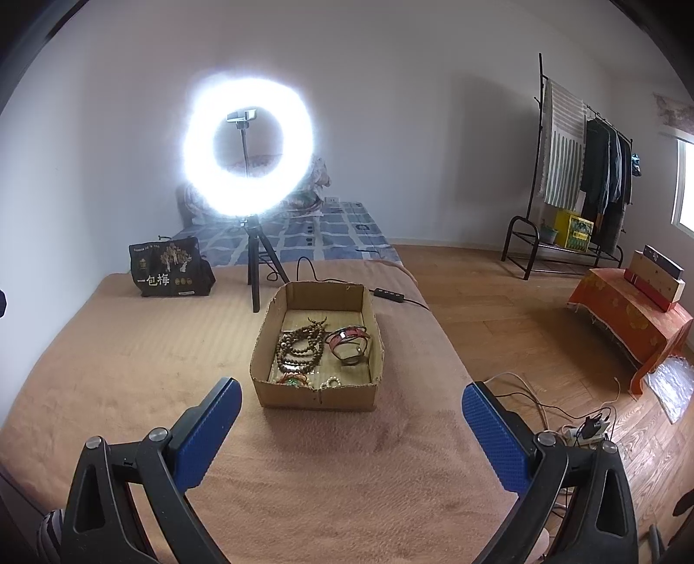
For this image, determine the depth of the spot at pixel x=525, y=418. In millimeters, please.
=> The spot at pixel x=525, y=418 appears at a camera distance of 651mm.
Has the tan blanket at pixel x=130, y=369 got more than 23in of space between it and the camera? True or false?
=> false
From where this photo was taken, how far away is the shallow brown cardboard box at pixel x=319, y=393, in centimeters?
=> The distance from the camera to the shallow brown cardboard box at pixel x=319, y=393 is 30.7cm.
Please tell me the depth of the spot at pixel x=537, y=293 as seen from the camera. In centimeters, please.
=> Along the camera's viewing axis, the spot at pixel x=537, y=293 is 138.2cm out.
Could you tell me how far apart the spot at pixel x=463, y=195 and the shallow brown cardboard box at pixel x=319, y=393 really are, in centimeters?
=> The actual distance between the spot at pixel x=463, y=195 and the shallow brown cardboard box at pixel x=319, y=393 is close to 192.7cm.
